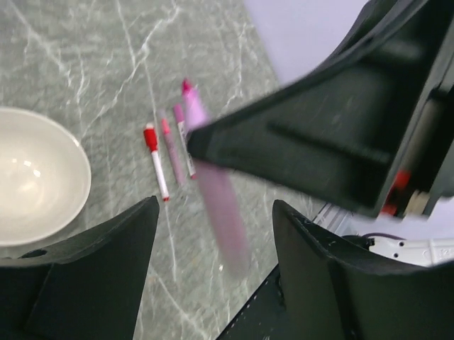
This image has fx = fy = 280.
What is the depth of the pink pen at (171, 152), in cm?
42.7
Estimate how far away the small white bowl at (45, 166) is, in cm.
25.2
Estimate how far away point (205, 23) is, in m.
0.56
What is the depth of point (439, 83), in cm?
9.5
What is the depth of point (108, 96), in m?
0.37
